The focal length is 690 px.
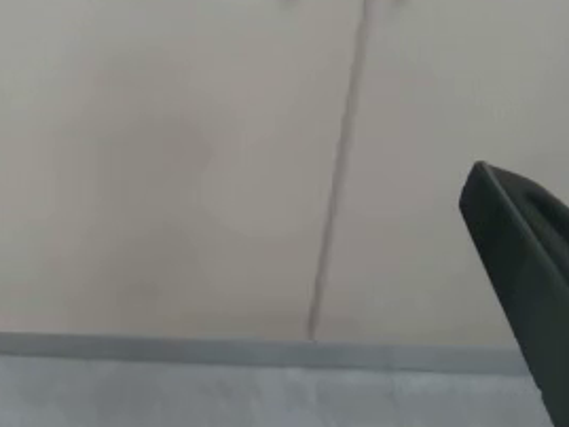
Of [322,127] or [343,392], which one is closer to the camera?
[322,127]

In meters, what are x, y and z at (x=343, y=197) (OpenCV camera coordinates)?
(0.052, -0.014, 0.664)

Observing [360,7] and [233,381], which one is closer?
[360,7]

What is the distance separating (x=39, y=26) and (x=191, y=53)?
123mm

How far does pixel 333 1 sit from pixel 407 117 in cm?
12.8

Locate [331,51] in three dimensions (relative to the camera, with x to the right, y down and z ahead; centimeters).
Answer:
(3.4, -12.8, 56.4)

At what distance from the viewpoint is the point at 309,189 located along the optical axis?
652mm

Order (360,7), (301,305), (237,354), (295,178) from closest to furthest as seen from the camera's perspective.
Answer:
(360,7)
(295,178)
(301,305)
(237,354)

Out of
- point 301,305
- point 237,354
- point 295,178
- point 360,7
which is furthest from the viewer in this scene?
point 237,354

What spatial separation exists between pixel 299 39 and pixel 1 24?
0.236 meters

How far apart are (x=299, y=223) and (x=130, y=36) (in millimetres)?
246

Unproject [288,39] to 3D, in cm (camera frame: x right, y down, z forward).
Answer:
(0.1, -13.7, 55.3)

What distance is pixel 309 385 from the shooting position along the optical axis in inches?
34.15

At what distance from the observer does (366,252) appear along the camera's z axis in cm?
71.1

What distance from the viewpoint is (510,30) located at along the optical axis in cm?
57.1

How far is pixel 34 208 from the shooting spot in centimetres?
63.1

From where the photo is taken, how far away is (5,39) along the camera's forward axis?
0.523 metres

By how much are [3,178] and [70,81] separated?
0.125 m

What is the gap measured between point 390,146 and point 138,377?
430mm

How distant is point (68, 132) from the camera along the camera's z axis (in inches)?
22.99

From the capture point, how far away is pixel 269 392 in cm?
85.3

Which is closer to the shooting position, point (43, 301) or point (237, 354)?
point (43, 301)

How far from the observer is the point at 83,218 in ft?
2.115
